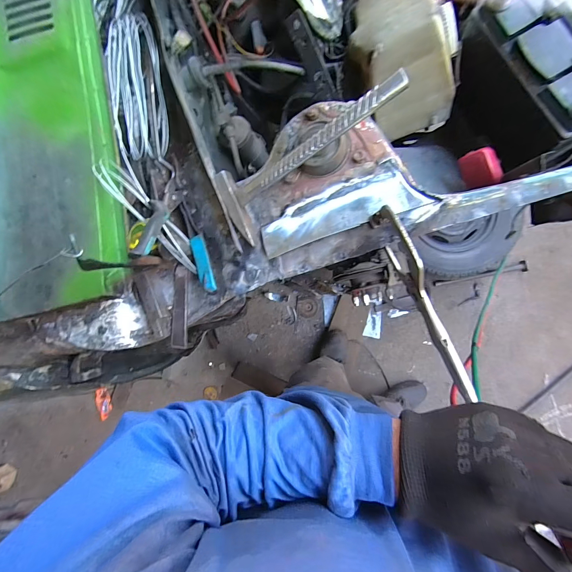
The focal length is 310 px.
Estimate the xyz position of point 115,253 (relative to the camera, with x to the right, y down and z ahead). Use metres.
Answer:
(-0.238, -0.046, 0.428)

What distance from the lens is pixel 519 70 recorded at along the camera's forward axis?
1.396ft

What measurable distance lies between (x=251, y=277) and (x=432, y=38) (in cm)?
44.1

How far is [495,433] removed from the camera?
206 mm

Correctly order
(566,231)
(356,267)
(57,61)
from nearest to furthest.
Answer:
(57,61) < (356,267) < (566,231)

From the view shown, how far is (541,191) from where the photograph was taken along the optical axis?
371 millimetres

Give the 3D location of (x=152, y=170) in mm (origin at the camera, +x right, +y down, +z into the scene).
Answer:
(-221, -192, 509)

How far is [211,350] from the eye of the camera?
4.852 feet

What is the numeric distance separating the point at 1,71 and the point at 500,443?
2.239 feet

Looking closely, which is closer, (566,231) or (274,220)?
(274,220)

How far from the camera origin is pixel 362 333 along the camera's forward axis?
139.4 cm

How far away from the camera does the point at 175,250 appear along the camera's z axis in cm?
46.3

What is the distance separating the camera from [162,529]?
0.654 ft

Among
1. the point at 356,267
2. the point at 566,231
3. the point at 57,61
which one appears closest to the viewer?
the point at 57,61

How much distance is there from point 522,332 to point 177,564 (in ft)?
5.23

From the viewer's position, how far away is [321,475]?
9.73 inches

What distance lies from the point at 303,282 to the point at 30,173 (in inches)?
43.73

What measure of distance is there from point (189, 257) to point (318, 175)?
0.775 feet

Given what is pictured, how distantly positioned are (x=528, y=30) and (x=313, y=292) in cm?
109.6

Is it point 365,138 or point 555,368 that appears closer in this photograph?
point 365,138

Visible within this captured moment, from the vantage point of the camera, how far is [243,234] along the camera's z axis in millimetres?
453

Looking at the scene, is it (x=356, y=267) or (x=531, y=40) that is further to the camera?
(x=356, y=267)

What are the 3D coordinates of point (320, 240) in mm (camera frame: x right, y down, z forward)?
(47, -63, 425)
